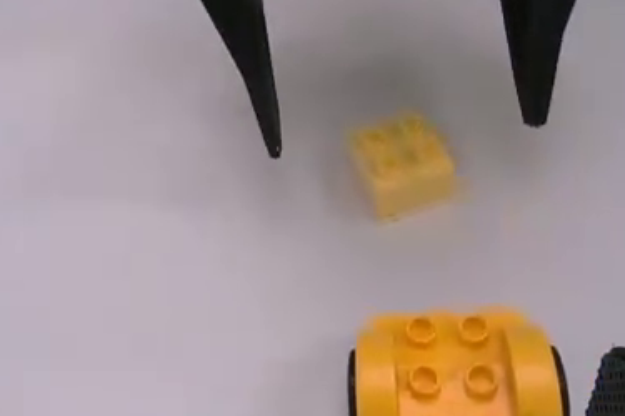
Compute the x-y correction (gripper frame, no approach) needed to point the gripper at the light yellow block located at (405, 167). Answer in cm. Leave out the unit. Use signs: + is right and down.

(4.9, 4.4)

